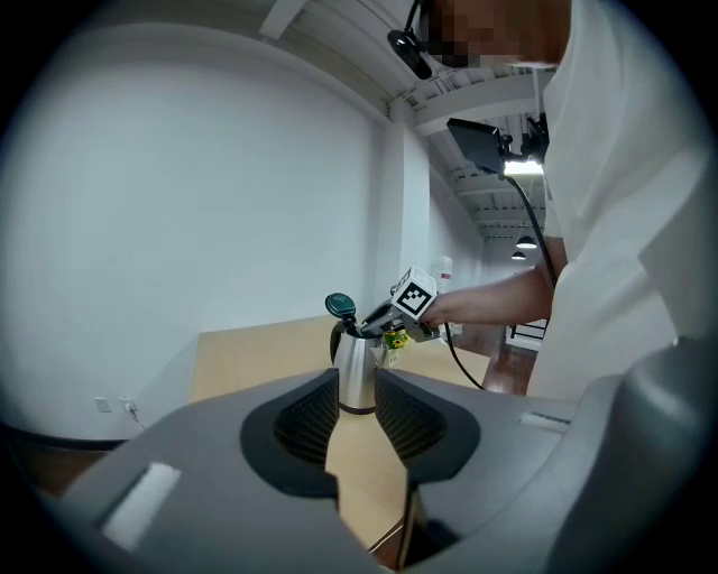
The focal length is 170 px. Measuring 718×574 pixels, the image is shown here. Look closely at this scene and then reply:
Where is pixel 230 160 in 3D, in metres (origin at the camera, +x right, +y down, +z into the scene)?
(-0.674, -0.662, 0.640)

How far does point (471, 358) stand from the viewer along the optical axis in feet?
2.085

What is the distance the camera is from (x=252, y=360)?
54.7 centimetres

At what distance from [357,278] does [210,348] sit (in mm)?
1073

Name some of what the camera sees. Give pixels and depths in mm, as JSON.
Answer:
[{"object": "teapot", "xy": [356, 380], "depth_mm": 366}]

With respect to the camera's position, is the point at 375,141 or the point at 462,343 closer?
the point at 375,141

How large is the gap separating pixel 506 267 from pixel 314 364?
18.987 ft

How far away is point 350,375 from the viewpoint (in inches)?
14.58

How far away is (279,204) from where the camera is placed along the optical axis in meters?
0.882

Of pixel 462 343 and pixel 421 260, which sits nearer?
pixel 421 260

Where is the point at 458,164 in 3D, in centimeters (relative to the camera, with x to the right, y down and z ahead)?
(162.7, -200.1, 217.7)

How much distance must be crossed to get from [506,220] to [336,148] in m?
4.444

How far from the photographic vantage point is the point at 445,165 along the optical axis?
2.216 metres

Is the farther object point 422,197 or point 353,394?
point 422,197

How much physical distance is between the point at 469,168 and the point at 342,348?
3338 millimetres

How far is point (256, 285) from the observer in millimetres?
869

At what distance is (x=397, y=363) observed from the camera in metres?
0.620

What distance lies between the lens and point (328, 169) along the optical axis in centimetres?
103.9
